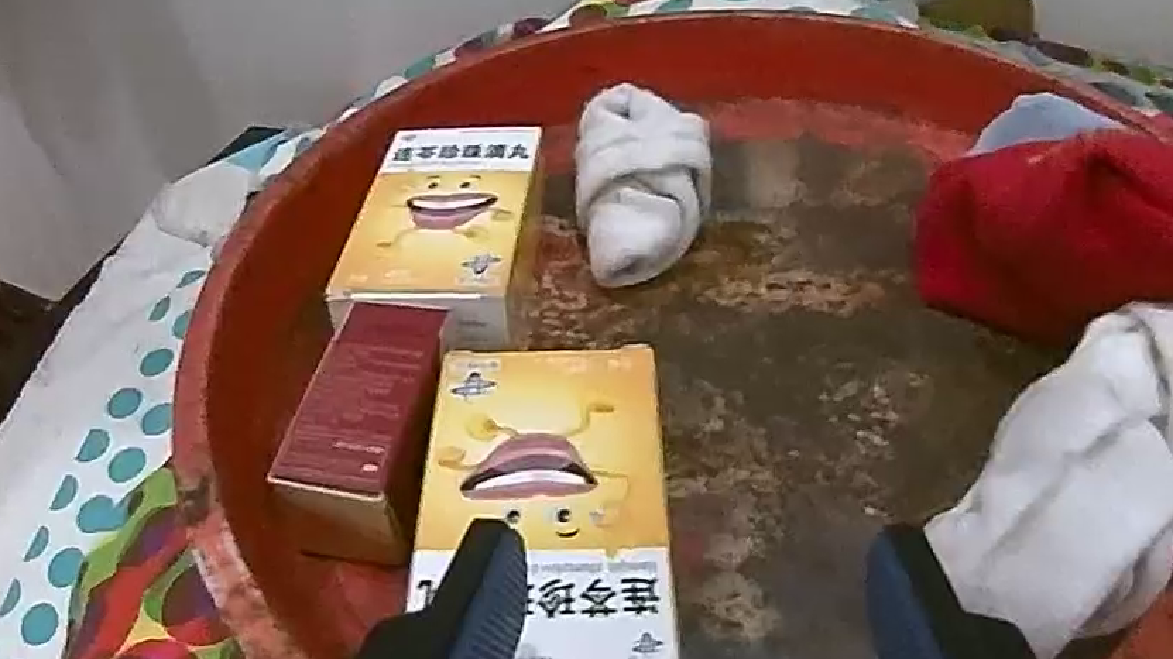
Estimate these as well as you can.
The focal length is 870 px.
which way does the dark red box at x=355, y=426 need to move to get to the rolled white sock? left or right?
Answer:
Right
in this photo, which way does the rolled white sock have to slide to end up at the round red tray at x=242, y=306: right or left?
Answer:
Left
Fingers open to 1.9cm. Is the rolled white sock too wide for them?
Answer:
Yep
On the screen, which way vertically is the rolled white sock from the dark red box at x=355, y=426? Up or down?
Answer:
Up
